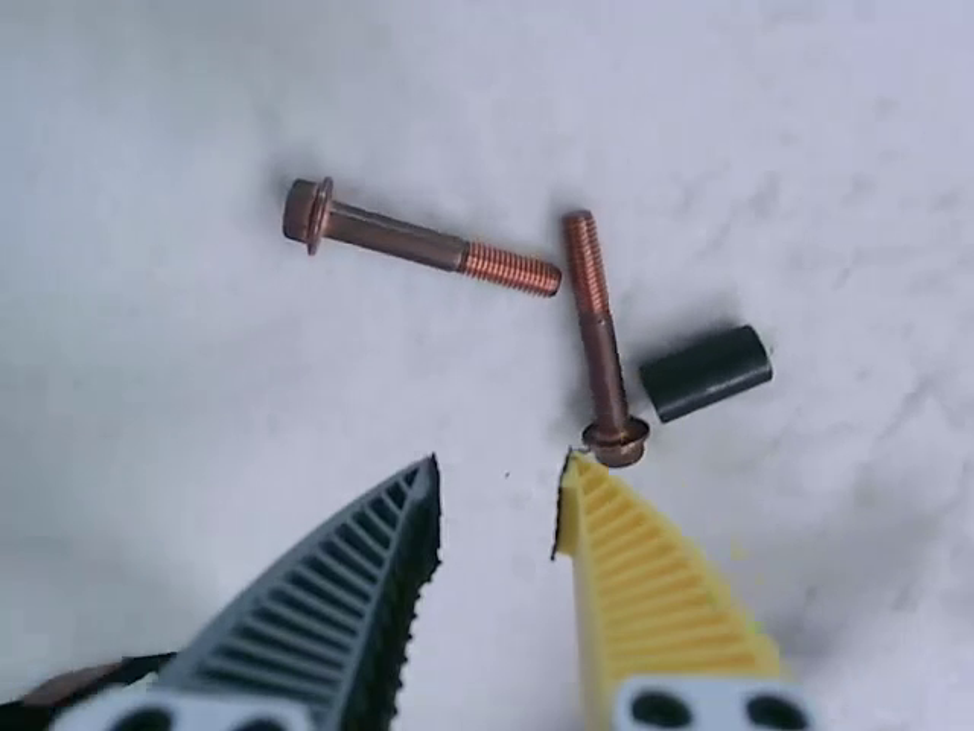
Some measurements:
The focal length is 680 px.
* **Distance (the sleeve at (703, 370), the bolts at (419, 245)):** 0.087 m
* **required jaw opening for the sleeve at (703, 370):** 0.019 m
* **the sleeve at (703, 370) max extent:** 0.034 m
